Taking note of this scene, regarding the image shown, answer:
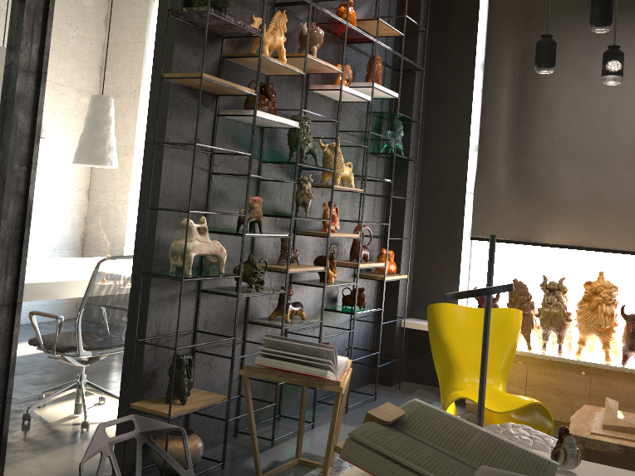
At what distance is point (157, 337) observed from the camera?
396 centimetres

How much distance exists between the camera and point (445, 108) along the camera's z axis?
647 centimetres

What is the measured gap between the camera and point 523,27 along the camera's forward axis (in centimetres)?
613

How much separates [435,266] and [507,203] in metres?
0.84

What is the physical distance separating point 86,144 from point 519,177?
3.86 meters

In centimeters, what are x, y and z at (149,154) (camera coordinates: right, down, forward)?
(-88, -44, 386)

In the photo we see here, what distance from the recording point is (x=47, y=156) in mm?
3297

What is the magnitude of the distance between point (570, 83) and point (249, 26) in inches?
125

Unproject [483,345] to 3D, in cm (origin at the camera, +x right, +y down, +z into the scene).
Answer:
(46, 30, 207)

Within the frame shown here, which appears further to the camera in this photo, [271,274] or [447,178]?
[447,178]

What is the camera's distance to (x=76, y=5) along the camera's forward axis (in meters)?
3.34

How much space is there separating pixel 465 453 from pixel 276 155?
330cm

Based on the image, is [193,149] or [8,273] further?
[193,149]

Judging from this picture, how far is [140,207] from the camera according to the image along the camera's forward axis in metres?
3.84

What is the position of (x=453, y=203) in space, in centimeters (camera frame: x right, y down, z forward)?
(120, -31, 643)

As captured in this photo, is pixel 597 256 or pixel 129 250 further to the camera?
pixel 597 256

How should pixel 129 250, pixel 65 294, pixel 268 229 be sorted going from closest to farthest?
pixel 65 294
pixel 129 250
pixel 268 229

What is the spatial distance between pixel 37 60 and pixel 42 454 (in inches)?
69.6

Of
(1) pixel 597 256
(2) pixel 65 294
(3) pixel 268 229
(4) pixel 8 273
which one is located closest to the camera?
(4) pixel 8 273

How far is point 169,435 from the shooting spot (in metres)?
3.90

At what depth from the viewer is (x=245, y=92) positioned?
3973 mm

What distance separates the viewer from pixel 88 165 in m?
3.51

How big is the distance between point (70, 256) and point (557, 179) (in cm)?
404
